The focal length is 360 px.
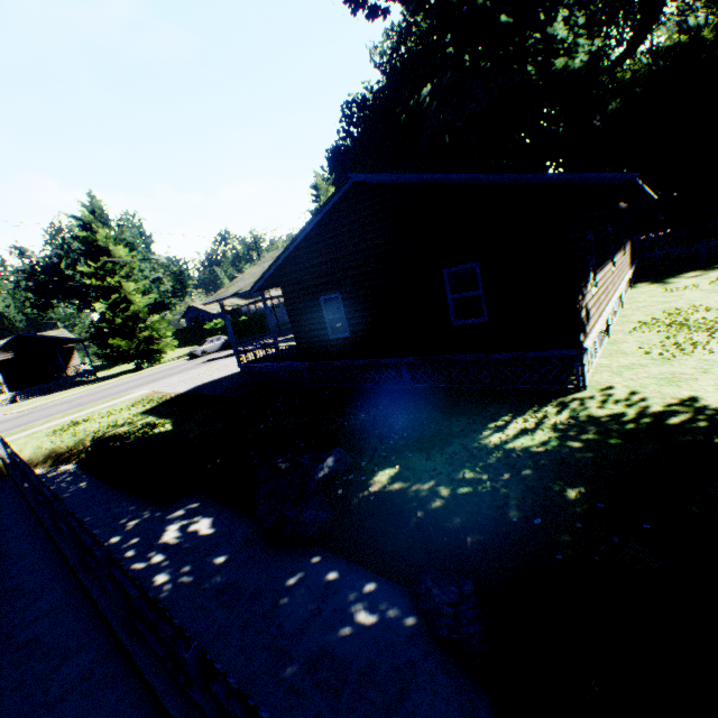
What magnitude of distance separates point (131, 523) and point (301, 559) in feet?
18.7

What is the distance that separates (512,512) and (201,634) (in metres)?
5.22

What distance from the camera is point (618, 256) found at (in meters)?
15.5

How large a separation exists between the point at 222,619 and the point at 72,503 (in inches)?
364

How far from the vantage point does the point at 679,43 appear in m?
31.5

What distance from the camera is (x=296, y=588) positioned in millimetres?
6145

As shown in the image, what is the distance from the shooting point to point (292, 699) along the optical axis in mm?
4461

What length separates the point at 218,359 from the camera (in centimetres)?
3203

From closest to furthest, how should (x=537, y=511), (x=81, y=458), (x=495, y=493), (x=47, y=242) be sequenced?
(x=537, y=511)
(x=495, y=493)
(x=81, y=458)
(x=47, y=242)

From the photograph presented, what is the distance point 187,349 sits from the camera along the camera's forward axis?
53.3 m

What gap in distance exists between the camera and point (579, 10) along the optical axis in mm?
9914

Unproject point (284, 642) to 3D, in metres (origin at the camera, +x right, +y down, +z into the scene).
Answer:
(-1.09, 4.13, 5.23)

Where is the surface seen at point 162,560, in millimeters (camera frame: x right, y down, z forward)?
(-4246, 4343, 7742)

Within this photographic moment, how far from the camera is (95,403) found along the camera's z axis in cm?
2353

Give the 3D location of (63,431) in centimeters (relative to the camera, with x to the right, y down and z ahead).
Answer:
(-1482, 363, 1800)

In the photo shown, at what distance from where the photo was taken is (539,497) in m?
5.49

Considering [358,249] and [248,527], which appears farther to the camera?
[358,249]

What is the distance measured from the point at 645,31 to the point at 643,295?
42.6ft

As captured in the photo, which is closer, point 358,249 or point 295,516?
point 295,516

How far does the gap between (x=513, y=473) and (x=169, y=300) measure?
60388 millimetres

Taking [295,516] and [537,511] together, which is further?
[295,516]

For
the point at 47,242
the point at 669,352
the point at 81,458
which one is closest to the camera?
the point at 669,352

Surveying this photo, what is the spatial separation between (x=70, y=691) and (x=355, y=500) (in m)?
4.93
